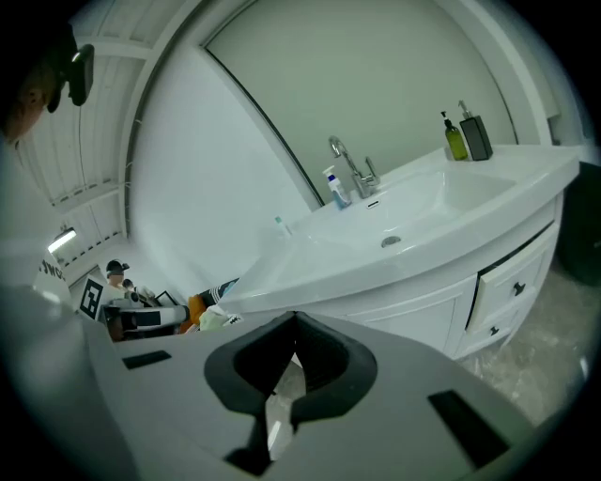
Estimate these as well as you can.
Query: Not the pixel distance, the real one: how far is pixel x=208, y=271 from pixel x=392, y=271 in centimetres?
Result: 152.5 centimetres
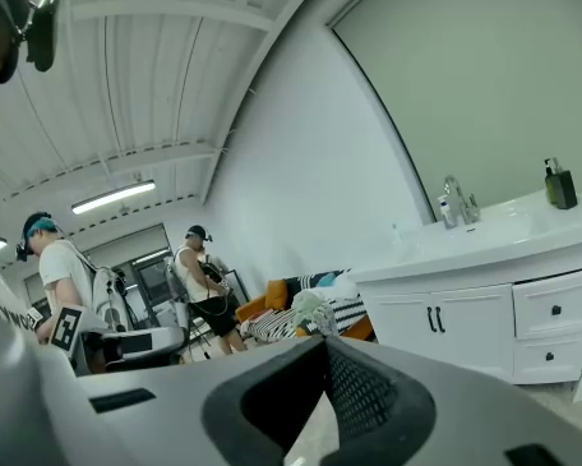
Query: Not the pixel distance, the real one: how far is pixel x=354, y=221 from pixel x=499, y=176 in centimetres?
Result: 98.6 centimetres
